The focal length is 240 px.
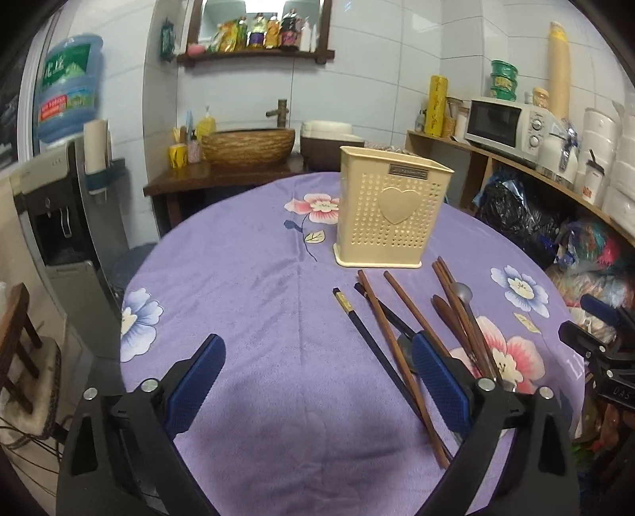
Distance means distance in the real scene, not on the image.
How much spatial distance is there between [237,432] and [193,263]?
9.48 inches

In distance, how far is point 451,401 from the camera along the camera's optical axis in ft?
0.215

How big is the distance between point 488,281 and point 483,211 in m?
0.589

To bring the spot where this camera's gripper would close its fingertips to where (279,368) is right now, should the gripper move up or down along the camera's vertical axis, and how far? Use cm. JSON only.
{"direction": "down", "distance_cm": 5.4}

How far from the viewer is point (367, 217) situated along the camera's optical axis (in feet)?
0.967

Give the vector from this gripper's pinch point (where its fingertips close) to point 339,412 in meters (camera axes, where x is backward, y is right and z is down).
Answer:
(-0.038, 0.017, 0.081)

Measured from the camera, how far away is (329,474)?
0.124 meters

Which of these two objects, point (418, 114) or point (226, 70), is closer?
point (226, 70)

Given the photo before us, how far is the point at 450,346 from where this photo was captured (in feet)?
0.744

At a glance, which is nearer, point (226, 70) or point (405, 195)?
point (405, 195)

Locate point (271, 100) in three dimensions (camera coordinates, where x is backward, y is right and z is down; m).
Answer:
(-0.987, -0.229, -0.821)

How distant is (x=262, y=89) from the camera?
0.942 meters

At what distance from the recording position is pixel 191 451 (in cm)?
12.3

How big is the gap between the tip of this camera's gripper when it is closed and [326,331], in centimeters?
11.3

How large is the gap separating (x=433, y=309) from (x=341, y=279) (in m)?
0.124

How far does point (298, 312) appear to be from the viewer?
257mm

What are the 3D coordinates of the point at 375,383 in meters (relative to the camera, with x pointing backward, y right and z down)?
(-0.192, 0.050, 0.102)

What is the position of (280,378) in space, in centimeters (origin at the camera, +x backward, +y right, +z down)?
(-19.1, -3.2, 9.6)

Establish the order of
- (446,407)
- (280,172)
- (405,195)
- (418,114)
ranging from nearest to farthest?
(446,407) < (405,195) < (280,172) < (418,114)

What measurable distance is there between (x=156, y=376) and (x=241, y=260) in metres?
0.197

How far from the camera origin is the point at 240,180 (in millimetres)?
759

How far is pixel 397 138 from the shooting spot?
1236 mm

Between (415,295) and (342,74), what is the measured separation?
123.2 cm

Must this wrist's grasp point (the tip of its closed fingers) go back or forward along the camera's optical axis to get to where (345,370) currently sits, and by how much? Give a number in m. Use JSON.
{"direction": "forward", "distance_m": 0.072}

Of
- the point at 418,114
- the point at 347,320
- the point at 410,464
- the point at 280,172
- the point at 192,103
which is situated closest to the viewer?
the point at 410,464

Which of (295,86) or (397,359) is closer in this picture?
(397,359)

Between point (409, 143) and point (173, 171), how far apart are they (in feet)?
4.162
